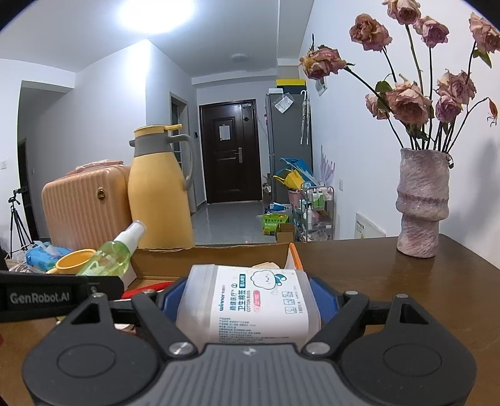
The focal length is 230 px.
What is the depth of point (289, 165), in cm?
258.4
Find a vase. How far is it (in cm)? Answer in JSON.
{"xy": [422, 189], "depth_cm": 37.6}
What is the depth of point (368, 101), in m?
0.43
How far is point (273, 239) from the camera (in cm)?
263.8
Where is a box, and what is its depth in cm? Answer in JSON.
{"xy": [285, 230], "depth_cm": 217.5}
